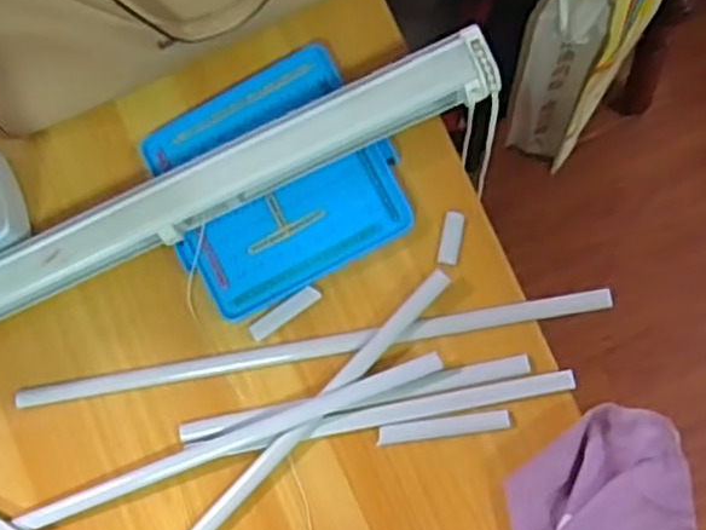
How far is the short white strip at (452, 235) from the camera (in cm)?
53.6
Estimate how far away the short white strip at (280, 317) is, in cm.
54.7
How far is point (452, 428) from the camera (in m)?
0.52
